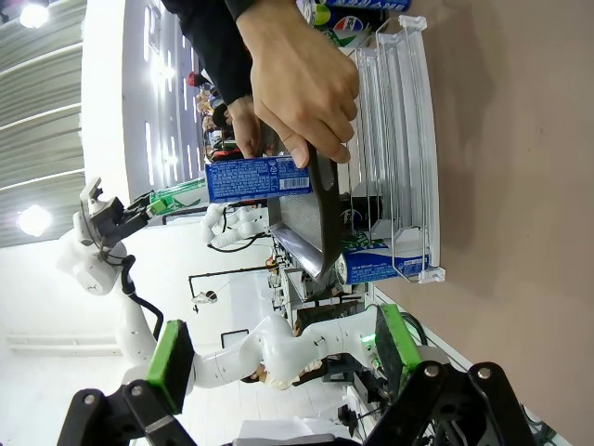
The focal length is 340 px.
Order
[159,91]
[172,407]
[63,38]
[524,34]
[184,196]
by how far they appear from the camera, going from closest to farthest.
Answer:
[172,407] < [524,34] < [184,196] < [63,38] < [159,91]

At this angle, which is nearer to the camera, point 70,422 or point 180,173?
point 70,422

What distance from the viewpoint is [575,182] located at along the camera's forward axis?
21.8cm

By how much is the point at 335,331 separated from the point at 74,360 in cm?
507.0

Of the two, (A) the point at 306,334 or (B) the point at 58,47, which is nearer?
(A) the point at 306,334

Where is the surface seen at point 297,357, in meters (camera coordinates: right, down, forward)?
(-0.005, 0.358, 0.927)

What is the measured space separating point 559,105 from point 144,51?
621.3 cm

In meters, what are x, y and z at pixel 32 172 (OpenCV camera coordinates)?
(-4.191, -0.957, 4.015)

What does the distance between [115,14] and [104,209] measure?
5134mm

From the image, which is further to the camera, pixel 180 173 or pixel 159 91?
pixel 180 173

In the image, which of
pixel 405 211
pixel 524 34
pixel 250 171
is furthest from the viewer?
pixel 405 211

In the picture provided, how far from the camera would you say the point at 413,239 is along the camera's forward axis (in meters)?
0.465

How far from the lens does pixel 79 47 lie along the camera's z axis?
3848mm

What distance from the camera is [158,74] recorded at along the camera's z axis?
5.541m

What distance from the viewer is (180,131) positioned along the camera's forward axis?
6.771m

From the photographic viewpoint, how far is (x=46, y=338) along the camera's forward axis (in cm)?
422.7

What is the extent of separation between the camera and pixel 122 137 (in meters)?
4.128

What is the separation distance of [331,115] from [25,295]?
596.0 cm

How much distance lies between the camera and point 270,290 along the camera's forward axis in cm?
330.4

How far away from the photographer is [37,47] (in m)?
3.648

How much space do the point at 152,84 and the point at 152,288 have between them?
3622mm

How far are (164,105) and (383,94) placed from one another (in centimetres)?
651.6

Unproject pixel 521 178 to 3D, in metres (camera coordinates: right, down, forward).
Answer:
(0.225, -0.055, 0.286)
